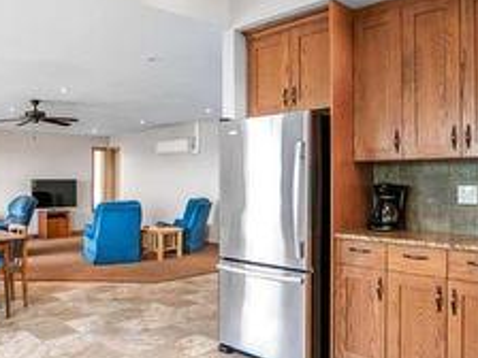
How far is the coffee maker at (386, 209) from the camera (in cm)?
302.1
